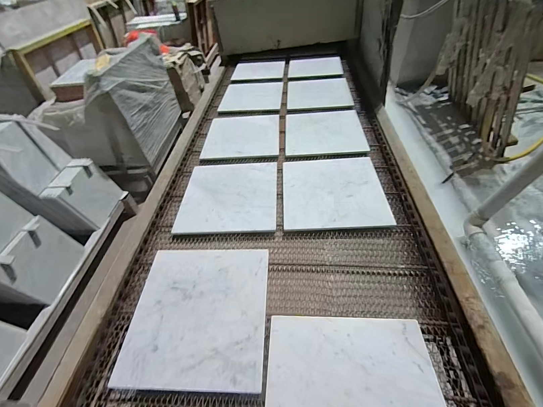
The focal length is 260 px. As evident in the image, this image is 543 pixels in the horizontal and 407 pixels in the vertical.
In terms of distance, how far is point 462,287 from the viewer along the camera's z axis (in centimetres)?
57.0

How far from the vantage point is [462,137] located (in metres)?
2.000

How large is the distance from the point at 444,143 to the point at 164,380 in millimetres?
2366

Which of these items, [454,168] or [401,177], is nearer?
[401,177]

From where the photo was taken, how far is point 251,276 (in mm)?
618

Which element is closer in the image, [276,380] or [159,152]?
[276,380]

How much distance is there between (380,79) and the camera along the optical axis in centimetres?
111.2

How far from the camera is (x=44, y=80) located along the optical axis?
2.029 meters

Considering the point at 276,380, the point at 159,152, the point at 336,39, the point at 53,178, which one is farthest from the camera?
the point at 159,152

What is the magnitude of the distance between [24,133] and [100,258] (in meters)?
0.732

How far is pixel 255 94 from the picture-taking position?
1.290 m

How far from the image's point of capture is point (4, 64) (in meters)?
1.890

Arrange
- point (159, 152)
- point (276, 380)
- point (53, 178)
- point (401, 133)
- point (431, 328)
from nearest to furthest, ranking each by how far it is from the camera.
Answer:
point (276, 380)
point (431, 328)
point (53, 178)
point (159, 152)
point (401, 133)

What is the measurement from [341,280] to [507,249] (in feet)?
4.528

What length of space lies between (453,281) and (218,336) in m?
0.540

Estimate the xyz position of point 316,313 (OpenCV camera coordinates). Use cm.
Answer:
(10.3, 24.9, 57.7)

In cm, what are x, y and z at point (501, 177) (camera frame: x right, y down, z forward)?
(154.4, -17.7, 171.7)

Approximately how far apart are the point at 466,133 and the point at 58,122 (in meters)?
2.898

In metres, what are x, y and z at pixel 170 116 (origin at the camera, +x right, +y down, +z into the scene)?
(-0.783, -0.681, 1.994)

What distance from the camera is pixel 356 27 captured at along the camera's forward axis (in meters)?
1.502

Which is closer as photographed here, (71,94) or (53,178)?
(53,178)

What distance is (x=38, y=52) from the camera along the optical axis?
2.006 meters

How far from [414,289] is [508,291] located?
90.2cm
